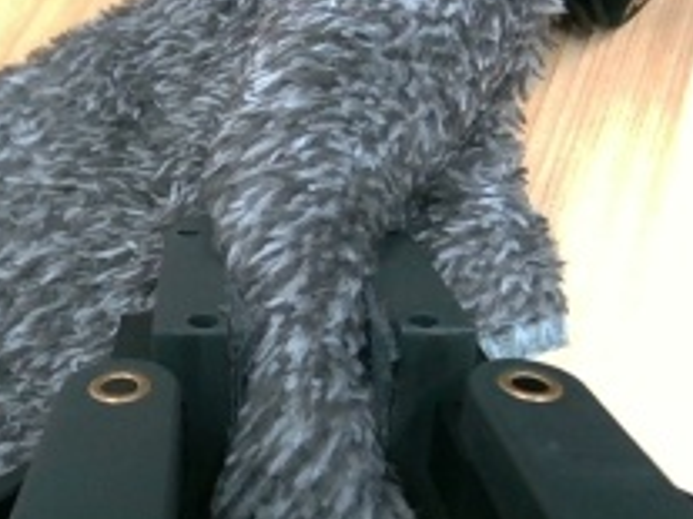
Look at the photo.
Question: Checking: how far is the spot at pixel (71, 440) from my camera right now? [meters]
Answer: 0.065 m

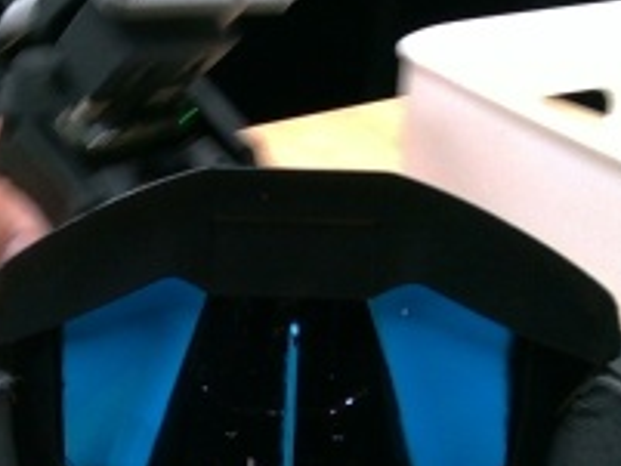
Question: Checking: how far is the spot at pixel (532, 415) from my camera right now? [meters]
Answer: 0.082 m

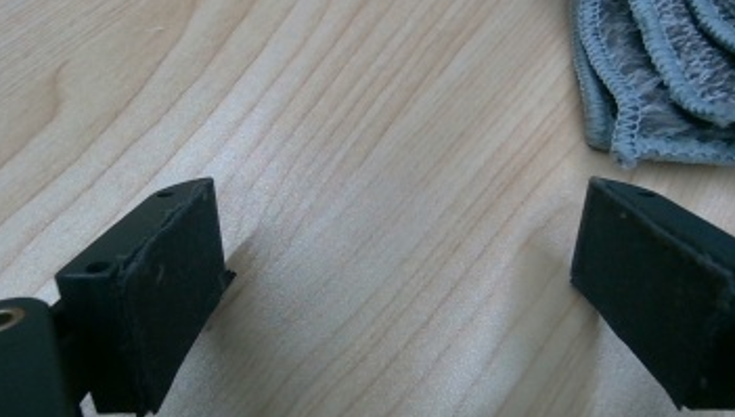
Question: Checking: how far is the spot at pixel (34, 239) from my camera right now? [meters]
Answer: 0.105 m

